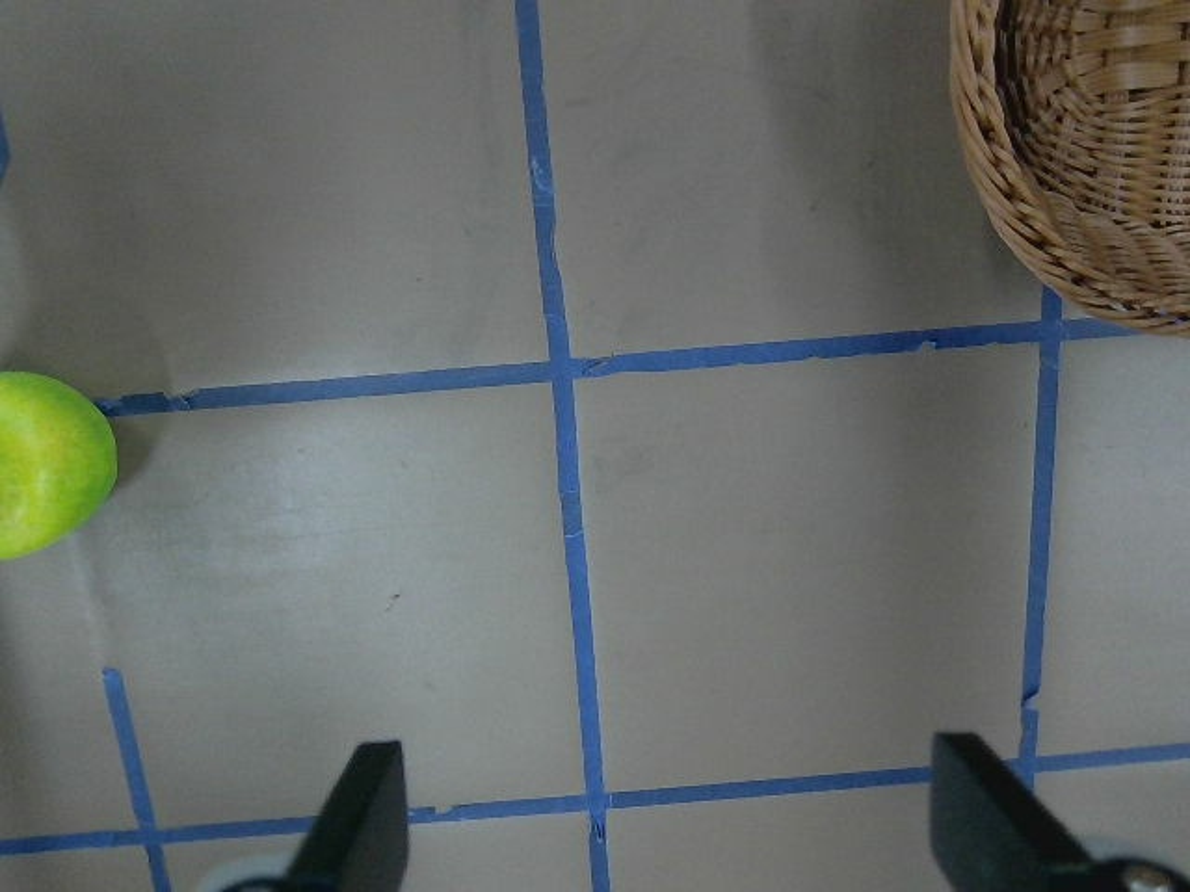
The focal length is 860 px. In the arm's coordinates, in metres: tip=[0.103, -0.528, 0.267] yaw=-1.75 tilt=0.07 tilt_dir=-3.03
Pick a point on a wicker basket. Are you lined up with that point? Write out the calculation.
Wicker basket: at (1068, 88)
Spot straight below the gripper: (613, 468)
Error right in the image ≈ 0.202 m
Error up in the image ≈ 0.170 m
Image right, in the arm's axes = (cos(yaw), sin(yaw)) = (cos(-1.75), sin(-1.75)) = (-0.178, -0.984)
Image up, in the arm's axes = (-sin(yaw), cos(yaw)) = (0.984, -0.178)
Move = error right · image right + error up · image up = 0.202 · (-0.178, -0.984) + 0.170 · (0.984, -0.178) = (0.131, -0.229) m
Target = tip + move = (0.103, -0.528) + (0.131, -0.229) = (0.234, -0.757) m
Distance to move = √(0.131² + (-0.229)²) = 0.264 m
Lined up (within 0.02 m)? 0.264 ≥ 0.02, so no
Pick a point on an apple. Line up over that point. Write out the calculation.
Apple: at (56, 437)
Spot straight below the gripper: (613, 468)
Error right in the image ≈ -0.236 m
Error up in the image ≈ 0.030 m
Image right, in the arm's axes = (cos(yaw), sin(yaw)) = (cos(-1.75), sin(-1.75)) = (-0.178, -0.984)
Image up, in the arm's axes = (-sin(yaw), cos(yaw)) = (0.984, -0.178)
Move = error right · image right + error up · image up = -0.236 · (-0.178, -0.984) + 0.030 · (0.984, -0.178) = (0.072, 0.227) m
Target = tip + move = (0.103, -0.528) + (0.072, 0.227) = (0.175, -0.301) m
Distance to move = √(0.072² + 0.227²) = 0.238 m
Lined up before moving (within 0.02 m)? 0.238 ≥ 0.02, so no
